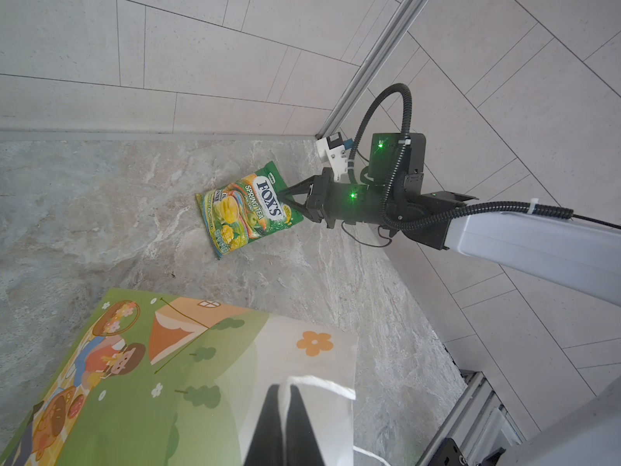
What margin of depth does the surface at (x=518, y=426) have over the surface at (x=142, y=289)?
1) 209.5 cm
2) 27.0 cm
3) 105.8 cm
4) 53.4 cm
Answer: 2
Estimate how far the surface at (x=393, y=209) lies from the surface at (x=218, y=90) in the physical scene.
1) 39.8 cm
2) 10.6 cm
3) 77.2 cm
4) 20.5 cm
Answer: 1
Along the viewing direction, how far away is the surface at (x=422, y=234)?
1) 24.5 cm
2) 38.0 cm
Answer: 2
